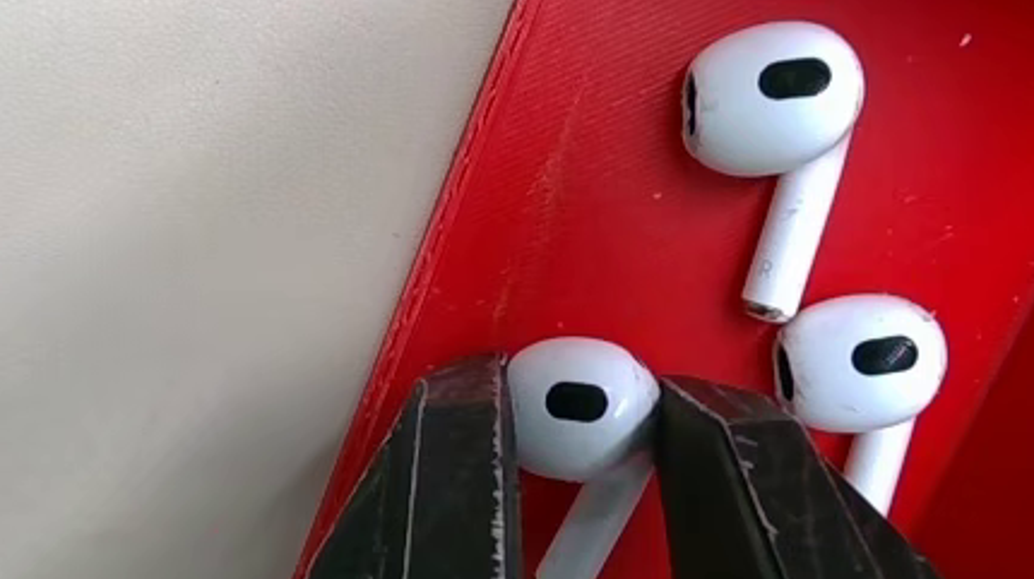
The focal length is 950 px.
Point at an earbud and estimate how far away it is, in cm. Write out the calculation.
Location: (775, 90)
Opposite edges: (687, 140), (834, 184)
Span in the image = √((834 - 687)² + (184 - 140)²) = 153 px
Actual span ≈ 1.6 cm
Depth = focal length × actual span / span in the image = 950 × 1.6 / 153 = 9.9 cm
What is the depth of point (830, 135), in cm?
9.3
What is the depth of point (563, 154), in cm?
10.2
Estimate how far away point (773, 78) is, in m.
0.091
